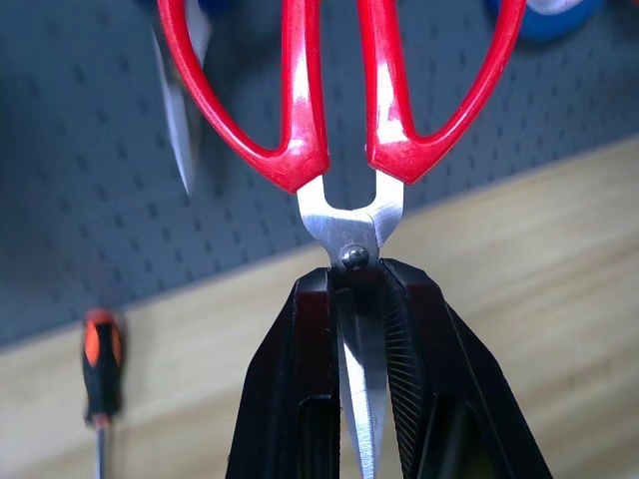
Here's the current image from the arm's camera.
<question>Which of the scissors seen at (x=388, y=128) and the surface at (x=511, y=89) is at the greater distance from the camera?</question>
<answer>surface at (x=511, y=89)</answer>
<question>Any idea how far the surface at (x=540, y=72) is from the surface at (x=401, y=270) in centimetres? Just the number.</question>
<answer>31.3</answer>
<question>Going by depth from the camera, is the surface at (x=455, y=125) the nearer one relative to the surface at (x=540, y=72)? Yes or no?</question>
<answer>yes</answer>
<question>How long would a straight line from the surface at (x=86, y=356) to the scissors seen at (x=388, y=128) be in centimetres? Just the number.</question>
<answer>27.3</answer>
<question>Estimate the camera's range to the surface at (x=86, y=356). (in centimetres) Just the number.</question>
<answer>27.1</answer>
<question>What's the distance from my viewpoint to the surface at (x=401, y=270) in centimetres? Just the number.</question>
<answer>9.2</answer>
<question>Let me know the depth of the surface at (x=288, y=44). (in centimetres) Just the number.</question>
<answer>9.4</answer>
